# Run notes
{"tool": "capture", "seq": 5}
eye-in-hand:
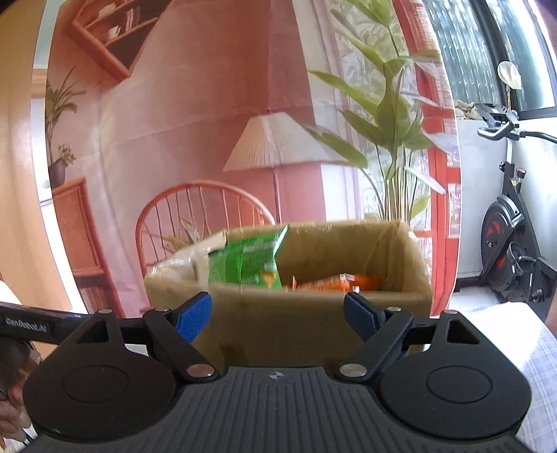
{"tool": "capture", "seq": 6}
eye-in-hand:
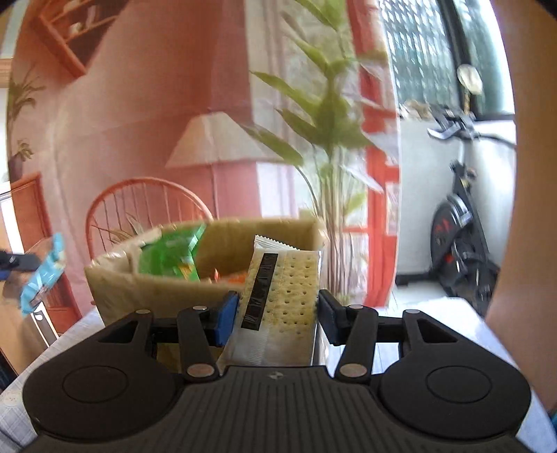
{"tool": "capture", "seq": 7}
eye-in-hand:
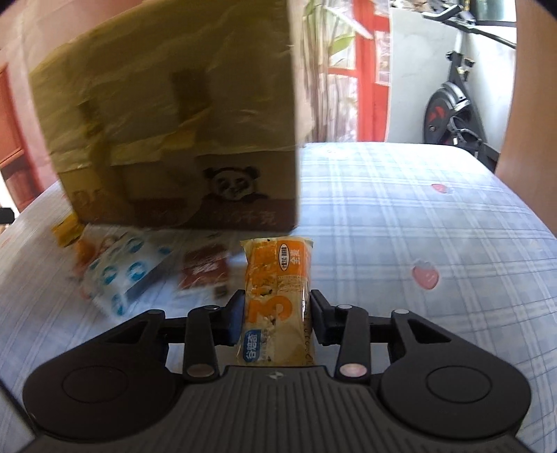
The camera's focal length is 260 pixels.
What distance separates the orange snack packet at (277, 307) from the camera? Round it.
I'd estimate 11 centimetres.

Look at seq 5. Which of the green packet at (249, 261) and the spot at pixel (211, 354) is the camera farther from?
The green packet at (249, 261), it's more distant.

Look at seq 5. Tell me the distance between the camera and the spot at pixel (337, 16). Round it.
The depth is 46 centimetres.

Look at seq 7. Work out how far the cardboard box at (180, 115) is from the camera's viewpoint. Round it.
Depth: 17 centimetres.

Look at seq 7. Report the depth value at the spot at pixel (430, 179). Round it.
Approximately 29 centimetres.

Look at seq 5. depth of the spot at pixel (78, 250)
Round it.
Roughly 64 centimetres from the viewpoint.

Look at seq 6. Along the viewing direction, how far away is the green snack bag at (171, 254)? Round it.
31 centimetres.

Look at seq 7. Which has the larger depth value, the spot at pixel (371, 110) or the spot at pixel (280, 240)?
I think the spot at pixel (371, 110).

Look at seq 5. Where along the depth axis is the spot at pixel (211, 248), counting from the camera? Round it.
Approximately 38 centimetres.

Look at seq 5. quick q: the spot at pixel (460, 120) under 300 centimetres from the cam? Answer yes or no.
Yes

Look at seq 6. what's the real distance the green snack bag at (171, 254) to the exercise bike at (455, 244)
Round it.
I'd say 93 centimetres.

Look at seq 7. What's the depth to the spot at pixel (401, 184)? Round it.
Roughly 28 centimetres.

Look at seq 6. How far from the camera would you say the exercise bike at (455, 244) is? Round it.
Looks like 79 centimetres.

